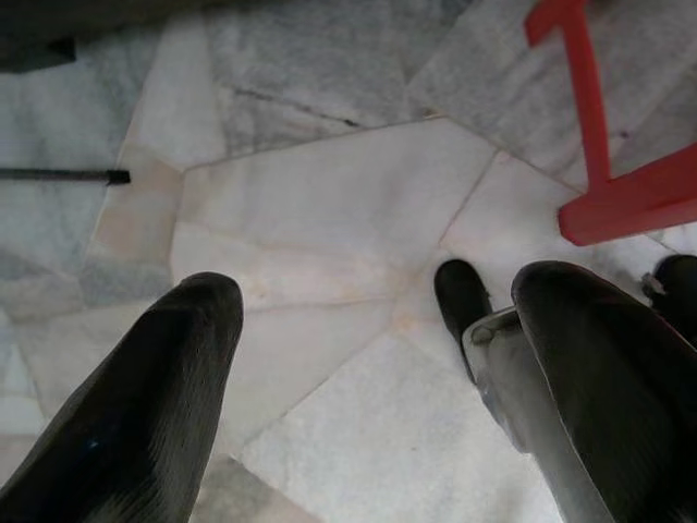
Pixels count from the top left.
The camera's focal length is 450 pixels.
Looking through the camera, the marble floor at [327, 195] is about 656 mm away.
The spot at pixel [381, 479] lies at roughly 668 mm from the camera.
The black rod at [54, 175] lies at roughly 629 mm from the camera.
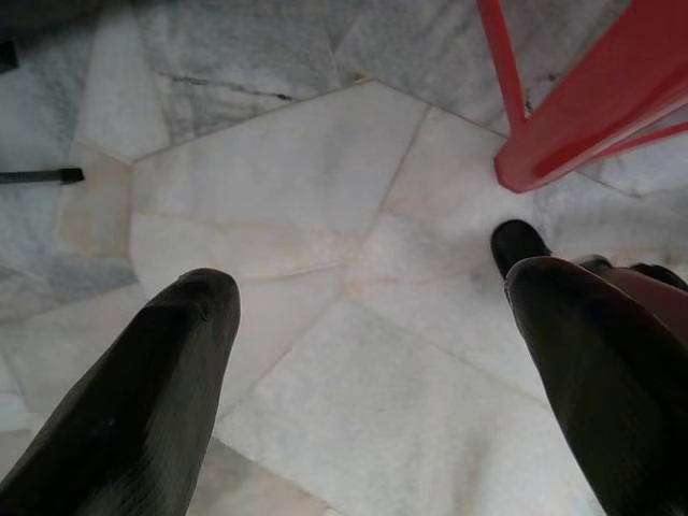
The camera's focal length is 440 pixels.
Looking through the camera, the red stool at [602, 106] is about 325 mm away.
The marble floor at [290, 204] lies at roughly 661 mm from the camera.
The spot at pixel [291, 371] lies at roughly 685 mm from the camera.
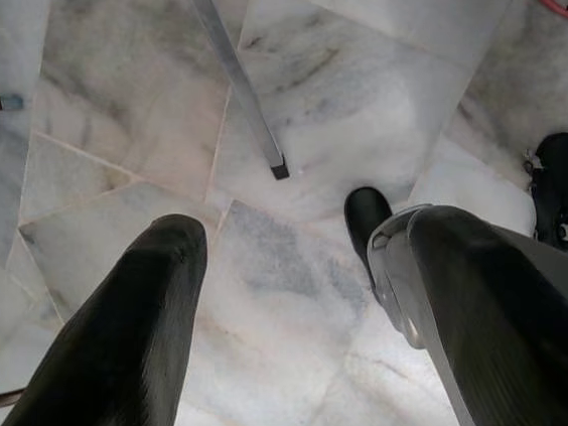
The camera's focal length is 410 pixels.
Looking through the camera, the spot at pixel [211, 381] is about 686 mm away.
The white marble floor at [340, 115] lies at roughly 609 mm from the camera.
The spot at pixel [501, 194] lies at roughly 604 mm from the camera.
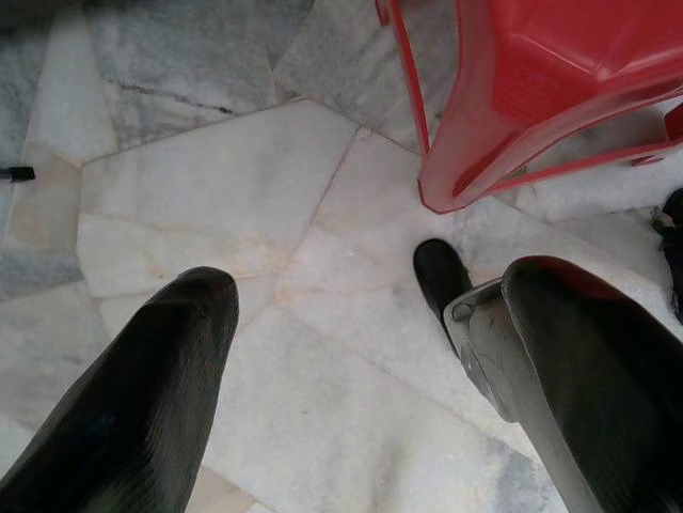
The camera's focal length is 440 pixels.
Looking through the camera, the stool at [533, 86] is about 204 mm away.
The spot at pixel [660, 264] lies at roughly 603 mm from the camera.
The spot at pixel [94, 164] lies at roughly 718 mm from the camera.
